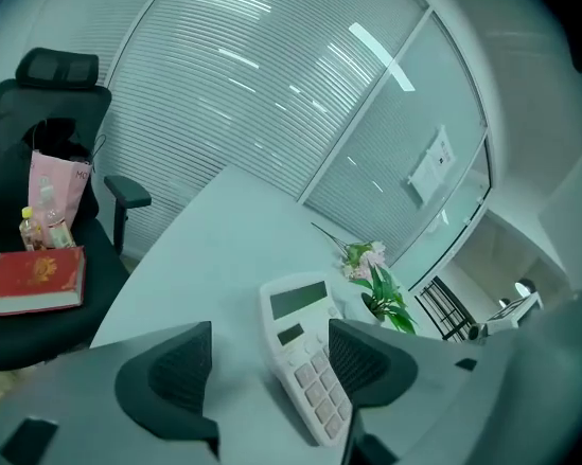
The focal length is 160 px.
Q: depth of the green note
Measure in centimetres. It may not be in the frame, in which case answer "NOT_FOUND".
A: NOT_FOUND
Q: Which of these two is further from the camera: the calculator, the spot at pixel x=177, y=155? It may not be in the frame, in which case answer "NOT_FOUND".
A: the spot at pixel x=177, y=155
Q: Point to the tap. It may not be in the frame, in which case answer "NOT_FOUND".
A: NOT_FOUND
